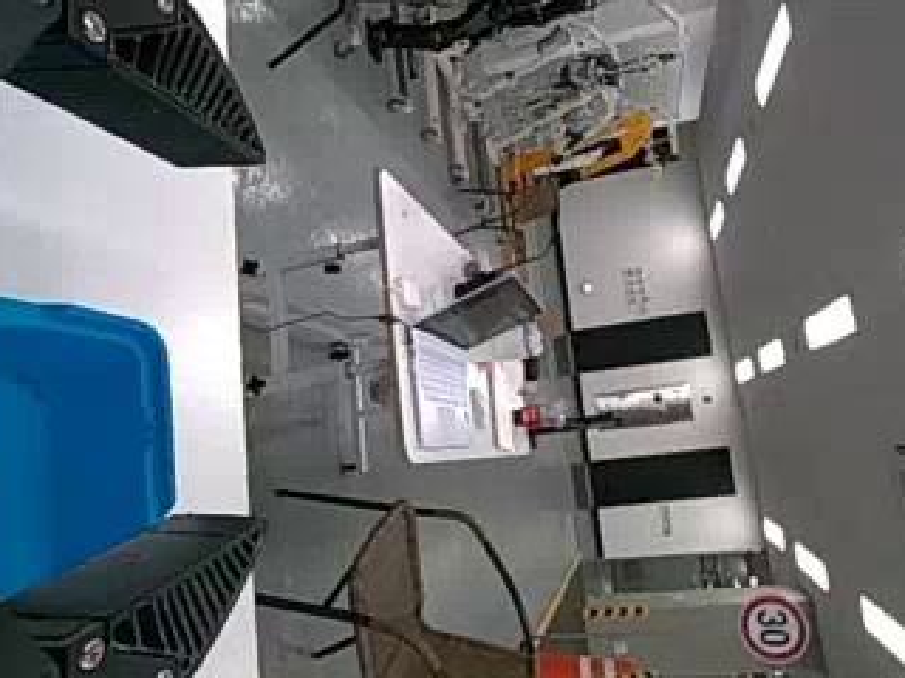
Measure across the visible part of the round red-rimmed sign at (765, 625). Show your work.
Actual size ≈ 48.0 cm
Edges: (741, 613), (807, 646)
Size in pixels = √((807 − 741)² + (646 − 613)²) = 74 px
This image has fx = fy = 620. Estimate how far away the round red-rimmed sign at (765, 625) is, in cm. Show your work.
Depth = focal length × actual size ÷ size in pixels = 620 × 48.0 ÷ 74 = 402.2 cm
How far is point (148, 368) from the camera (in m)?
0.395
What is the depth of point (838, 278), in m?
4.684
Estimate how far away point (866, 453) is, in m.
4.583
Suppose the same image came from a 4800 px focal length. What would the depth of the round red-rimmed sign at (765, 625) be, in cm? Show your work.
Depth = focal length × actual size ÷ size in pixels = 4800 × 48.0 ÷ 74 = 3113.5 cm
